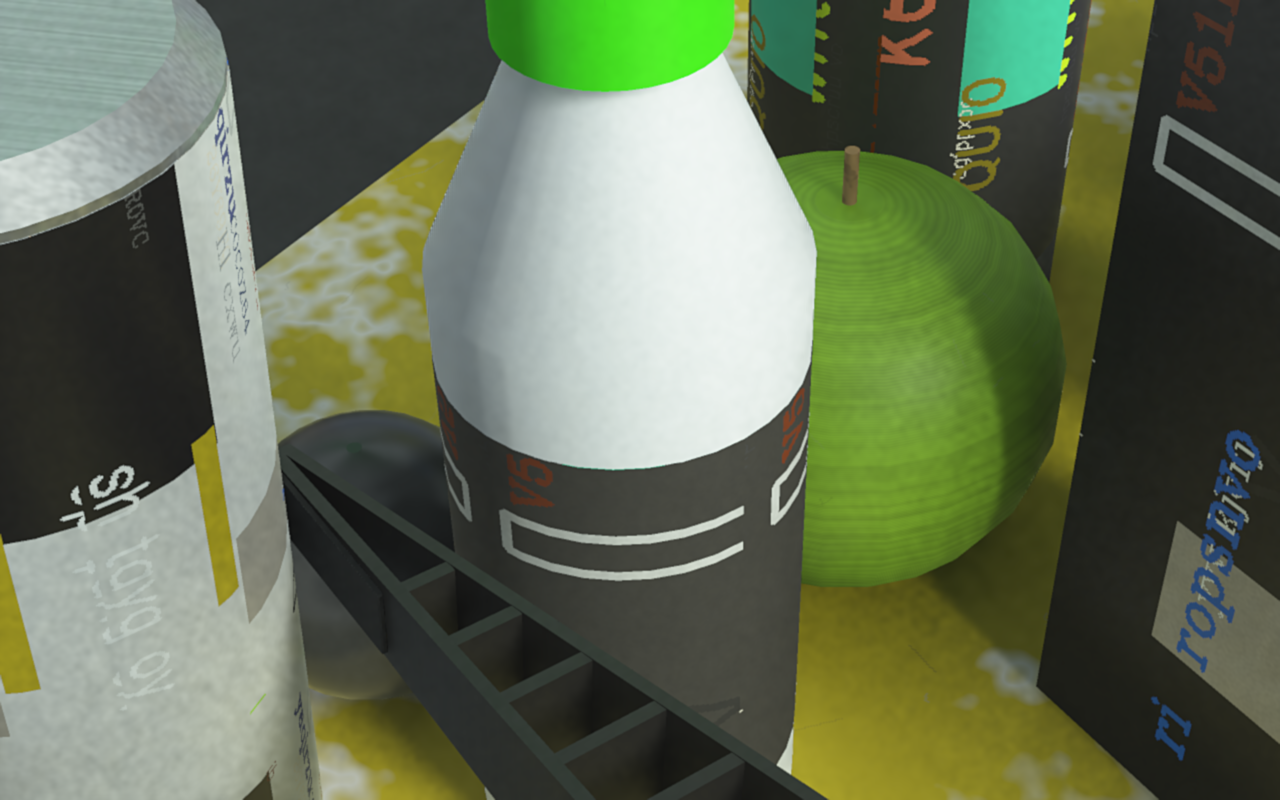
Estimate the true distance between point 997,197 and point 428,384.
~12.3 centimeters.
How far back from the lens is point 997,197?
~38.6 centimeters.
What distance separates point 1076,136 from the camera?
~46.9 centimeters.
